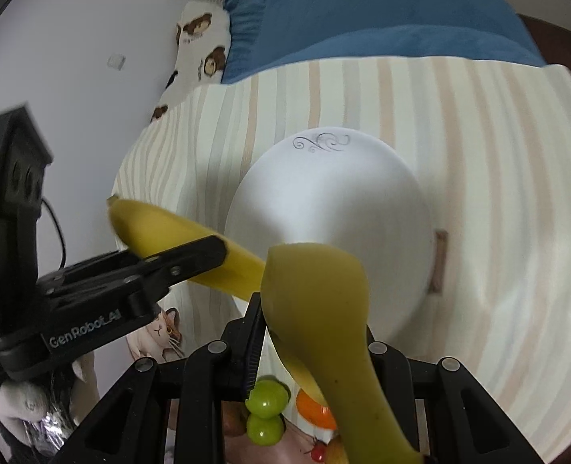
- point (316,221) range from camera: 216mm.
- camera depth of the white plate at (338,205): 204mm.
- point (141,150) depth (from camera): 406mm.
- Euclidean distance point (409,94) to the white plate at (338,205): 130mm.
- point (409,94) z-depth: 185mm.
- point (140,132) distance from viewpoint: 914mm.
- foreground pick, point (172,308) vs point (410,134): Point (410,134).
